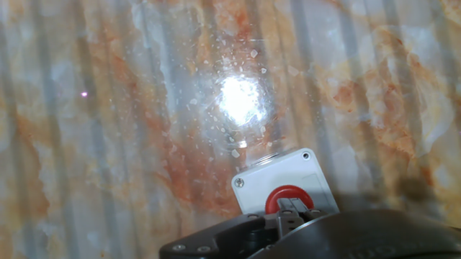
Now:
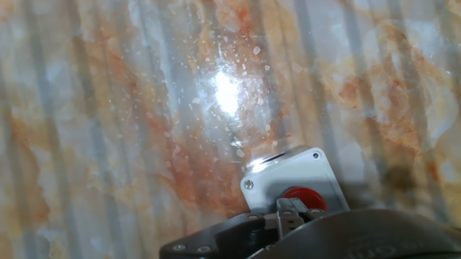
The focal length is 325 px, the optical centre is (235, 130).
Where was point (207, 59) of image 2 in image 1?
[205, 61]
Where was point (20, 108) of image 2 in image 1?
[25, 106]
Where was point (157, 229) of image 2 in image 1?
[152, 227]
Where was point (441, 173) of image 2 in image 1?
[436, 179]
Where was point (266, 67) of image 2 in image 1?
[263, 70]
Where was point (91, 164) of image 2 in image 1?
[91, 161]
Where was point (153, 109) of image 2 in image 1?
[152, 109]
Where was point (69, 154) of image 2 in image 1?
[70, 150]
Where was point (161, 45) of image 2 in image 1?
[161, 47]
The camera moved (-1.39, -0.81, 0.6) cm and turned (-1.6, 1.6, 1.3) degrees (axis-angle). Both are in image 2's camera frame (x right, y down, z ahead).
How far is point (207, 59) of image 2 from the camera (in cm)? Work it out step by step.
Same point in image 1: (205, 61)
Lens distortion: small
Corrected for the turn = (205, 61) rotated by (1.6, -1.6, -1.3) degrees = (194, 52)
Shift in x = 194 − 207 = -13 px
Pixels from centre = 194 − 235 = -41 px
Depth = (focal length × move right − pixels from centre × move ahead) / shift = (325 × (-1.39) − (-41) × 0.6) / (-13) = (-451.75 − (-24.6)) / (-13) = -427.15 / (-13) = 32.9 cm
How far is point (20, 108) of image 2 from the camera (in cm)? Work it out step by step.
Same point in image 1: (25, 106)
Lens distortion: small
Corrected for the turn = (25, 106) rotated by (1.6, -1.6, -1.3) degrees = (11, 101)
Shift in x = 11 − 20 = -9 px, too small to triangulate
Estimated depth ≈ 33.6 cm
